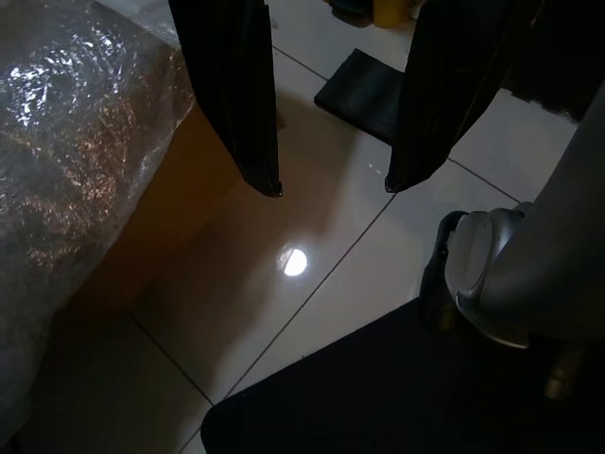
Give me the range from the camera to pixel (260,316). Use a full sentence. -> Seen from the camera, pixel (260,316) lies at a depth of 66.9 centimetres.
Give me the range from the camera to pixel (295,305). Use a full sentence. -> Seen from the camera, pixel (295,305) lies at a depth of 65.9 centimetres.
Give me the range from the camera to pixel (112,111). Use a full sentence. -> Seen from the camera, pixel (112,111) lies at a depth of 34.4 centimetres.
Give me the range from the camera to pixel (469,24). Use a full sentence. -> Seen from the camera, pixel (469,24) lies at a depth of 6.6 centimetres.
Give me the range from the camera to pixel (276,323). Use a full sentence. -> Seen from the camera, pixel (276,323) lies at a depth of 66.1 centimetres.
